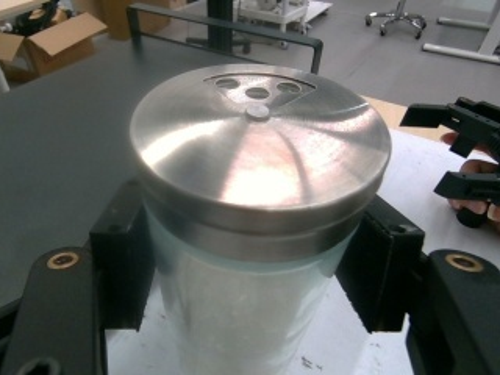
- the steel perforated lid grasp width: 36 mm
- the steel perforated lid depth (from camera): 51 mm
